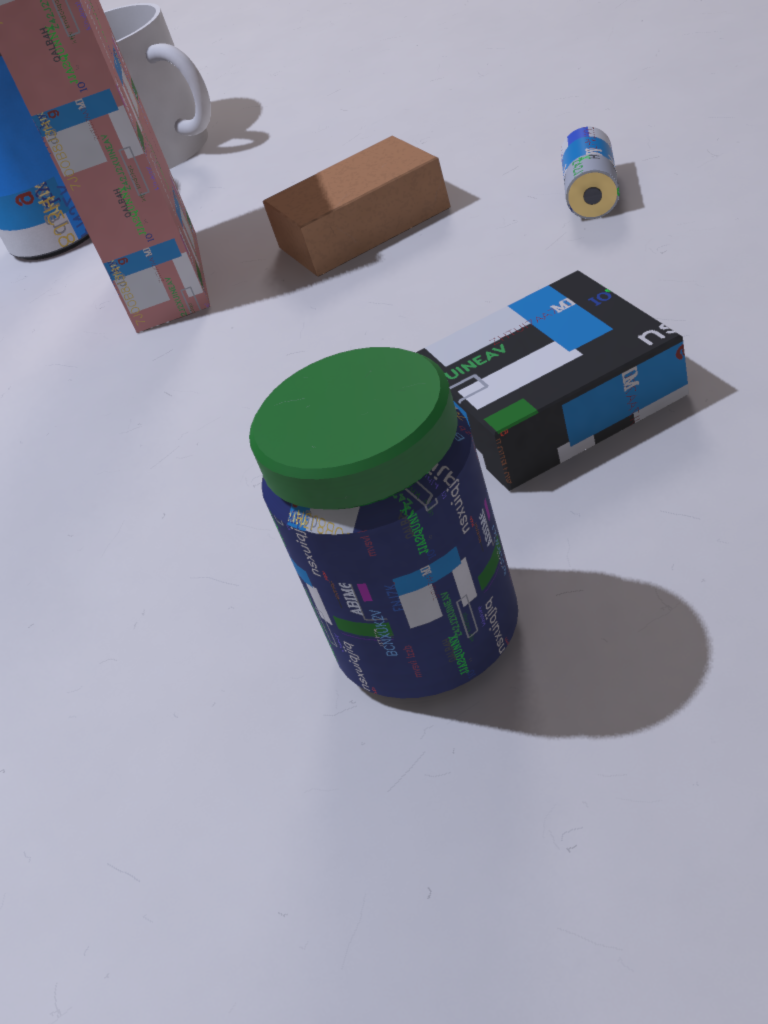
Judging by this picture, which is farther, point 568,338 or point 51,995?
point 568,338

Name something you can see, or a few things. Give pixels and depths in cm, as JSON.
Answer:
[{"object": "battery", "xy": [589, 173], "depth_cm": 53.8}, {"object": "jar", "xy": [387, 520], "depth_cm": 30.4}]

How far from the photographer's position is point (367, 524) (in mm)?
305

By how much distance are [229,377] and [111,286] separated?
15.1cm

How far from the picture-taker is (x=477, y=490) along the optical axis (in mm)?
324

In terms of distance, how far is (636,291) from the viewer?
0.497m

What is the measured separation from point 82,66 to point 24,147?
0.163 m

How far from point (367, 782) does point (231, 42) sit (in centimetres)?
75.9

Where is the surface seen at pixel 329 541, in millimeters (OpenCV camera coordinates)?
(-15, 8, 310)

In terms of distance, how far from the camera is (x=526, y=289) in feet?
1.715

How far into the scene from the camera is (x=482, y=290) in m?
0.532

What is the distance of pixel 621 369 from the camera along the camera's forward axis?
1.353 ft

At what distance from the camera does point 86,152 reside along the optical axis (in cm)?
53.0

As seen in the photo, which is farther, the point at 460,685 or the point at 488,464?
the point at 488,464

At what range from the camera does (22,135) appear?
2.126ft

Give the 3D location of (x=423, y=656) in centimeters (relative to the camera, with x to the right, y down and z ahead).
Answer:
(1.2, 4.4, 33.9)

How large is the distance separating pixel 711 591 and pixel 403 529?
0.115 m

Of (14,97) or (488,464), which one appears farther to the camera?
(14,97)
